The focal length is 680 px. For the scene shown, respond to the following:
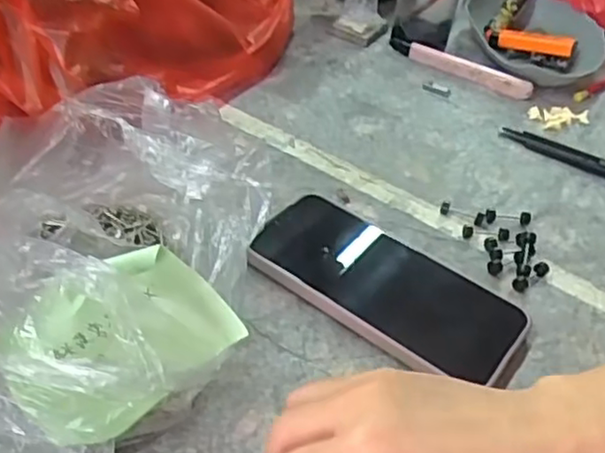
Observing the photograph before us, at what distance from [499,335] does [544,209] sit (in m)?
0.142

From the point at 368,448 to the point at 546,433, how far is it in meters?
0.066

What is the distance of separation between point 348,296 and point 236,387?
8.2 cm

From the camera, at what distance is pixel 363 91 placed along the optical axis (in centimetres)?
57.5

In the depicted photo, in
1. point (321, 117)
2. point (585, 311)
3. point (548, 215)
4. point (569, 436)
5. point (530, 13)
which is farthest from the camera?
point (530, 13)

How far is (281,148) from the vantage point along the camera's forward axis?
19.87 inches

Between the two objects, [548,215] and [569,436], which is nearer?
[569,436]

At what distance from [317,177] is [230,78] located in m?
0.125

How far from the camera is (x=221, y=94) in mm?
541

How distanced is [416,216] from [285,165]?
0.332 feet

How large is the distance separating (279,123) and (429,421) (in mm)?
330

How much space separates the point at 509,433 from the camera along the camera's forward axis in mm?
246

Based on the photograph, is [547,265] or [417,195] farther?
[417,195]

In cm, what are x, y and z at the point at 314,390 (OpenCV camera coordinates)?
(0.5, 6.9, 28.2)

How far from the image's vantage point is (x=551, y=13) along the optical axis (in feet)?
2.229

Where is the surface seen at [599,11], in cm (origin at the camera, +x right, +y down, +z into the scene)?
(28.1, -20.4, 65.0)

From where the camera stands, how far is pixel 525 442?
243 mm

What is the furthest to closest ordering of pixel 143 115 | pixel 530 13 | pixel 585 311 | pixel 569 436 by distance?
1. pixel 530 13
2. pixel 585 311
3. pixel 143 115
4. pixel 569 436

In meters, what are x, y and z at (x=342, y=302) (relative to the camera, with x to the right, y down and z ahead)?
(0.023, 0.043, 0.378)

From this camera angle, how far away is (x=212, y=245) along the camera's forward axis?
1.123ft

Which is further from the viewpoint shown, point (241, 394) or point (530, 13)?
point (530, 13)

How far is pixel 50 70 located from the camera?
1.406ft

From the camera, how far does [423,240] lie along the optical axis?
442 mm
